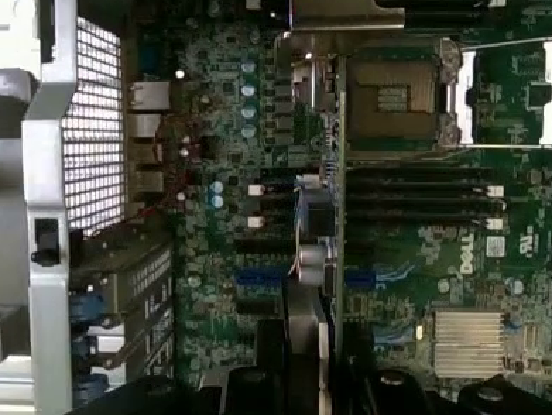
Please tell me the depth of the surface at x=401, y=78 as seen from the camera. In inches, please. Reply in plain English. Looking through the camera, the surface at x=401, y=78 is about 13.7 in away.
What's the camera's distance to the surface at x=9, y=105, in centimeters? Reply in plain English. The distance between the lens and the surface at x=9, y=105 is 37.3 cm.
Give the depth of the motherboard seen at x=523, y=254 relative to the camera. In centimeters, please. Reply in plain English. In this image, the depth of the motherboard seen at x=523, y=254 is roughly 35.8 cm.
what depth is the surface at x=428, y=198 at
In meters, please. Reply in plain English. Relative to the camera, the surface at x=428, y=198 sits at a depth of 0.355 m.
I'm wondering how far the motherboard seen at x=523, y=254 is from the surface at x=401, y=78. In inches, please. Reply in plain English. The 3D distance between the surface at x=401, y=78 and the motherboard seen at x=523, y=254 comes to 5.4 in.
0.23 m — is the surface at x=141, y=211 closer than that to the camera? No
